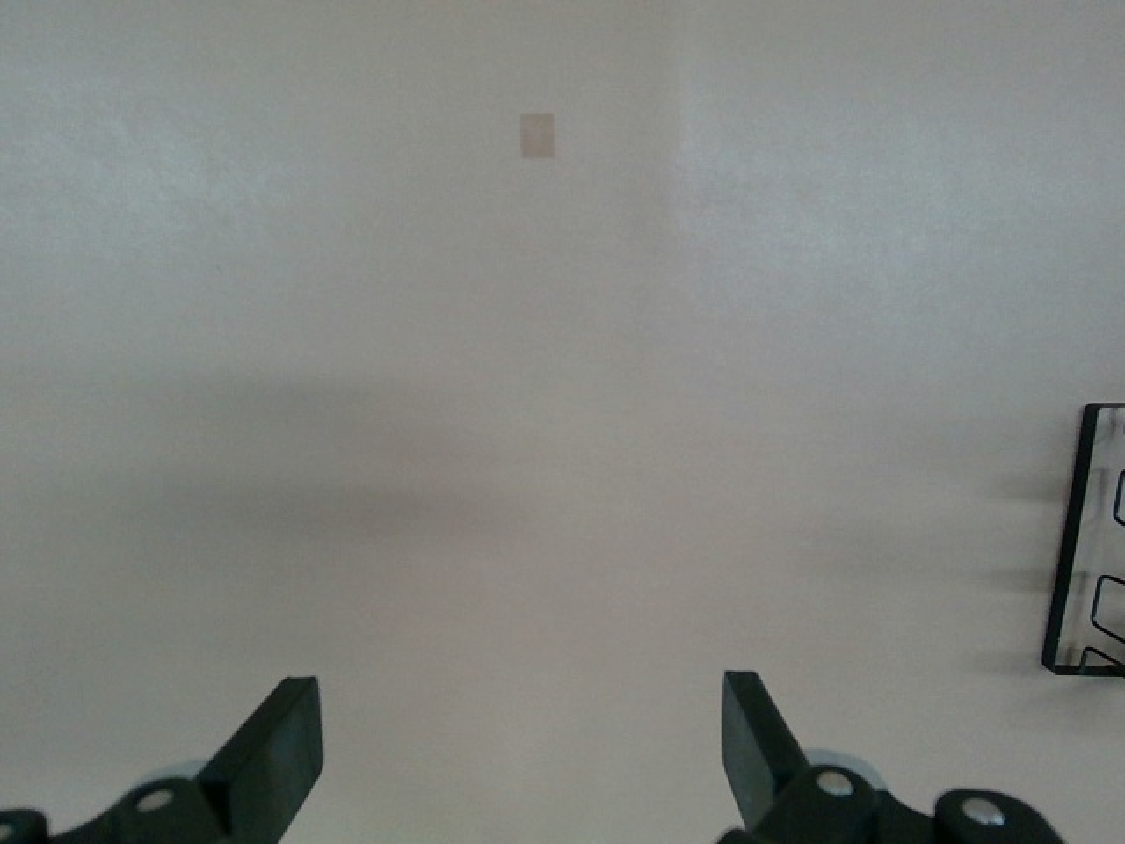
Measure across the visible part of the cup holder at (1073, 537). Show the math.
Physical span ≈ 22.4 cm
Edges: (1082, 408), (1082, 676)
Apparent span = 676 - 408 = 268 px
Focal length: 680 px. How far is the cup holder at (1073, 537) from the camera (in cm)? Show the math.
Distance = focal length · physical span / apparent span = 680 · 22.4 / 268 = 56.8 cm
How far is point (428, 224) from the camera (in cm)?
49.0
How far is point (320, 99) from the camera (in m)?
0.472
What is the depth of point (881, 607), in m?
0.555
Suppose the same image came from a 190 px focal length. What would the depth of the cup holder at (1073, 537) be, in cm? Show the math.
Distance = focal length · physical span / apparent span = 190 · 22.4 / 268 = 15.9 cm
